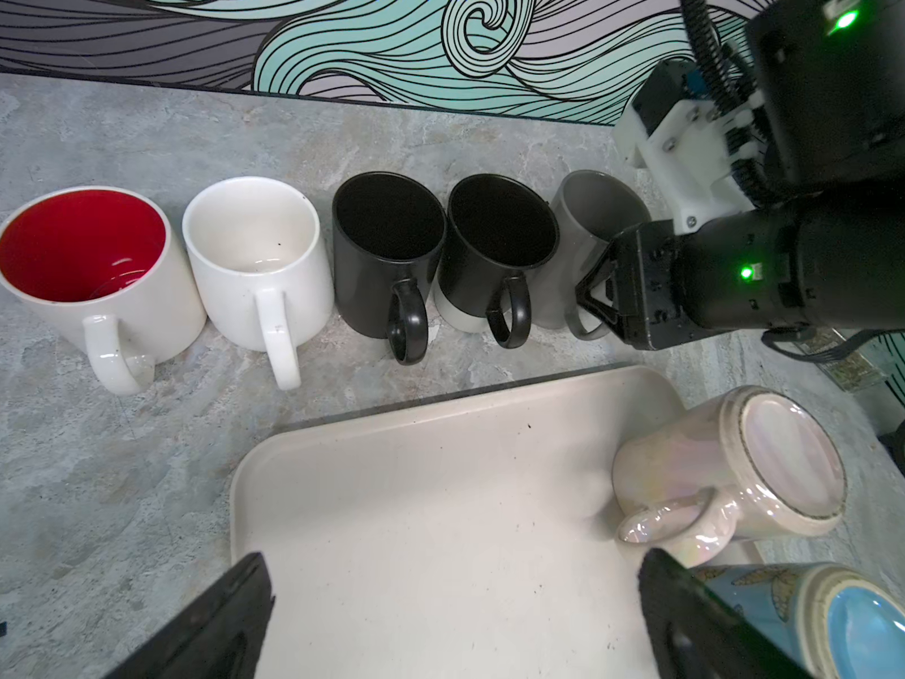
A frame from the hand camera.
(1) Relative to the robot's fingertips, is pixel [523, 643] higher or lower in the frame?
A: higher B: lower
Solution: B
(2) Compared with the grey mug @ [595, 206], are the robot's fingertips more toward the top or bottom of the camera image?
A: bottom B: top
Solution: A
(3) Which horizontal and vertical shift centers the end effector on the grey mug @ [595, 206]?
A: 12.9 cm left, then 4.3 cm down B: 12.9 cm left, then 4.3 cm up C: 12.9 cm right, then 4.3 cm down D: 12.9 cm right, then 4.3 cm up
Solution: D
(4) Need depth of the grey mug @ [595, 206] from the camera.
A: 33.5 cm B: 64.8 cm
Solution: A
